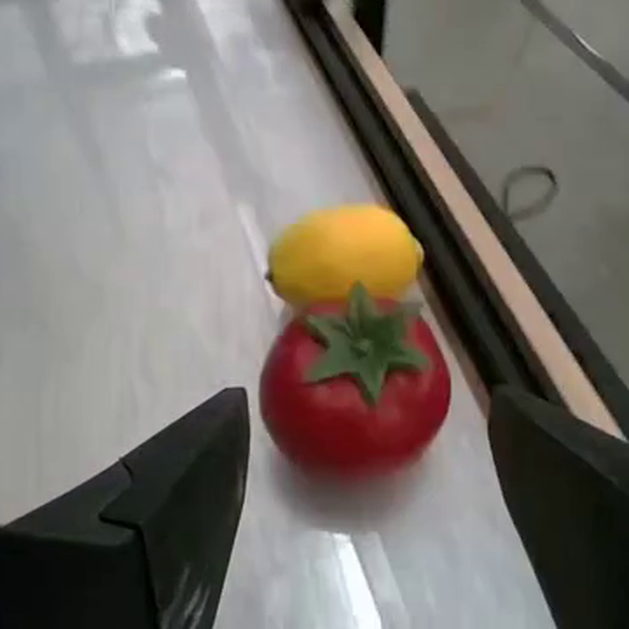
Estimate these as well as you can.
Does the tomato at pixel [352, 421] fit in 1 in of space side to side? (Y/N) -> N
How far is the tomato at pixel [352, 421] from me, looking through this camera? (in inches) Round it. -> Approx. 7 in
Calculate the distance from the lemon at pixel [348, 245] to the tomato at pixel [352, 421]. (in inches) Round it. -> Approx. 3 in
